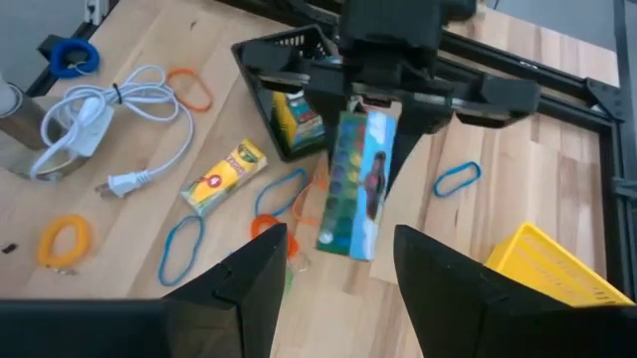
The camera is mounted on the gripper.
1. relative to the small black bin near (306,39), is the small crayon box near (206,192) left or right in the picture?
left
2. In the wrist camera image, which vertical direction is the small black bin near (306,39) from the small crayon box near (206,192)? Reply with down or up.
up
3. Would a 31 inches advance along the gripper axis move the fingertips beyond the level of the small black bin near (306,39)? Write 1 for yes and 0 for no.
1
